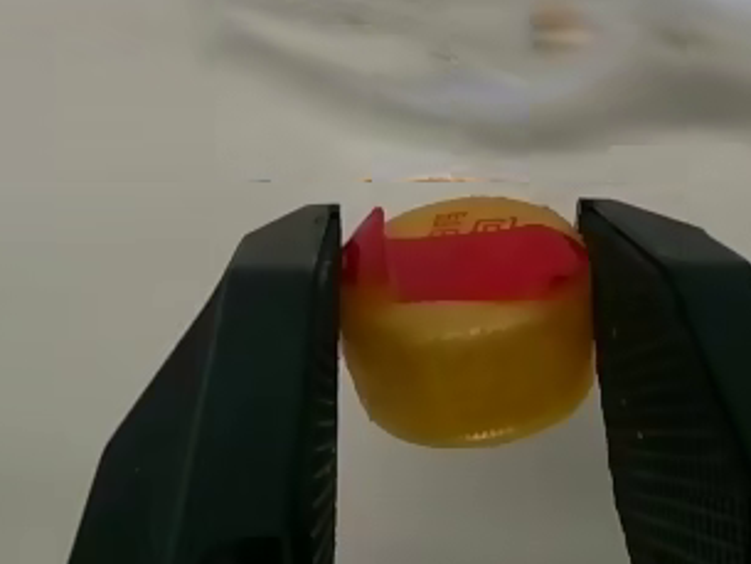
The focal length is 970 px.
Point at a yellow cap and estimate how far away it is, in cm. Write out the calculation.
Pixel: (466, 353)
Opposite edges: (461, 198), (472, 446)
Apparent size = √((472 − 461)² + (446 − 198)²) = 248 px
Actual size ≈ 2.4 cm
Distance = focal length × actual size / apparent size = 970 × 2.4 / 248 = 9.4 cm
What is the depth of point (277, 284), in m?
0.08
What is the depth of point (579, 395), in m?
0.09
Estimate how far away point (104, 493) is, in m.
0.06
